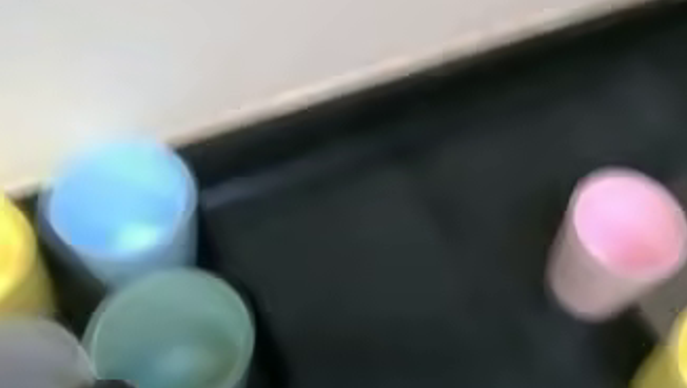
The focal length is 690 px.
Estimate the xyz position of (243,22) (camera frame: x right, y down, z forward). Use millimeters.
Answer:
(-55, -98, 406)

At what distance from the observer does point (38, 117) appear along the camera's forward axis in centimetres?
39.3

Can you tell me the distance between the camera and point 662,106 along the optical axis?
0.601m

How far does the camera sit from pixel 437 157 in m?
0.540

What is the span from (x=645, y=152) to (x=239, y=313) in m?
0.383

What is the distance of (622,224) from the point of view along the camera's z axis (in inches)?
17.09

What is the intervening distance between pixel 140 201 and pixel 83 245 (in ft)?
0.128

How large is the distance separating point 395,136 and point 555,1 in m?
0.163

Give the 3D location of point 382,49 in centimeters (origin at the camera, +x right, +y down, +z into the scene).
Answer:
(2.9, -9.9, 47.5)

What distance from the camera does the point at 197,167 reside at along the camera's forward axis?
1.533ft

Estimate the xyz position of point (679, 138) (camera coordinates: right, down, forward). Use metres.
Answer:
(0.300, -0.050, 0.579)

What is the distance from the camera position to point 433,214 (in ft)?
1.671

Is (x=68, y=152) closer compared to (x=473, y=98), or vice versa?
(x=68, y=152)

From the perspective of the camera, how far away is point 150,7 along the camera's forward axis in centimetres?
37.2

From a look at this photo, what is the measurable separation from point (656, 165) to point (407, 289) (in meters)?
0.255

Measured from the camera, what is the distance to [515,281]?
0.482 m

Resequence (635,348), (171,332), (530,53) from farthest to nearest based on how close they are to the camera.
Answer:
(530,53) > (635,348) > (171,332)

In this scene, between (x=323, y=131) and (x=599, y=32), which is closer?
(x=323, y=131)

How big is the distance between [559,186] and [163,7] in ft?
1.065

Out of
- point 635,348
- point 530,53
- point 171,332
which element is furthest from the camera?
point 530,53

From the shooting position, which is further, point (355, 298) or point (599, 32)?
point (599, 32)

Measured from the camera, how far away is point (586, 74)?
60.3 centimetres

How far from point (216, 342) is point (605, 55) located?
43.0 cm
